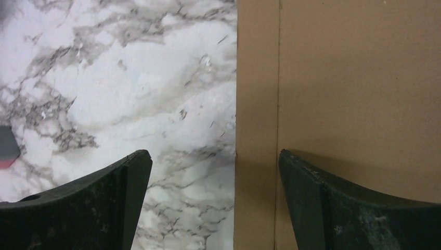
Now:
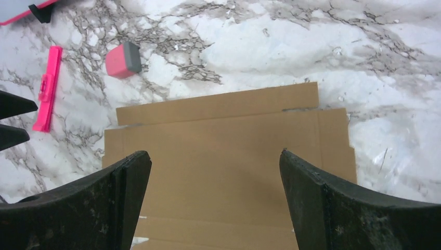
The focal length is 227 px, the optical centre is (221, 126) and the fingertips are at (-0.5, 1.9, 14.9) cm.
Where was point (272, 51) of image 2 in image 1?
[136, 87]
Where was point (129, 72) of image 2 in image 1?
[11, 159]
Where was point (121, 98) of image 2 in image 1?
[12, 192]
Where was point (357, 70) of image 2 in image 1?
[235, 80]
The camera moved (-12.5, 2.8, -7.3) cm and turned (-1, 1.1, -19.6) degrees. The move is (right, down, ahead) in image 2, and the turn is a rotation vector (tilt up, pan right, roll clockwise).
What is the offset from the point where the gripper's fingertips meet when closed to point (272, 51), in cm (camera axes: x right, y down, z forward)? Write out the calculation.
In image 1: (136, 87)
Lens distortion: small
Corrected for the turn = (136, 87) rotated by (1, -1.1, 19.6) degrees = (150, 55)
Disparity in x = 150 - 272 = -122 px
Pixels from centre = 150 - 221 = -71 px
Depth = (focal length * move right - pixels from centre * move ahead) / disparity = (227 * (-12.5) - (-71) * (-7.3)) / (-122) = (-2837.5 - 518.3) / (-122) = -3355.8 / (-122) = 27.5 cm
Right of the camera = (x - centre x) * depth / focal length = (272 - 221) * 27.5 / 227 = 6.2 cm
Down from the camera = (y - centre y) * depth / focal length = (51 - 126) * 27.5 / 227 = -9.1 cm
Offset = (right, down, depth) - fingertips = (6.2, -9.1, 27.5) - (-0.5, 1.9, 14.9) = (6.7, -11.0, 12.6) cm
Would the fingertips close on that exact spot? no
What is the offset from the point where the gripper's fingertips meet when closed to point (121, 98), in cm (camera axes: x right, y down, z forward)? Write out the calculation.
In image 1: (12, 192)
Lens distortion: small
Corrected for the turn = (12, 192) rotated by (1, -1.1, 19.6) degrees = (-5, 113)
Disparity in x = -5 - 121 = -126 px
Pixels from centre = -5 - 221 = -226 px
Depth = (focal length * move right - pixels from centre * move ahead) / disparity = (227 * (-12.5) - (-226) * (-7.3)) / (-126) = (-2837.5 - 1649.8) / (-126) = -4487.3 / (-126) = 35.6 cm
Right of the camera: about -15.9 cm
Down from the camera: about -4.4 cm
Offset = (right, down, depth) - fingertips = (-15.9, -4.4, 35.6) - (-0.5, 1.9, 14.9) = (-15.4, -6.3, 20.7) cm
Would the fingertips close on that exact spot? no
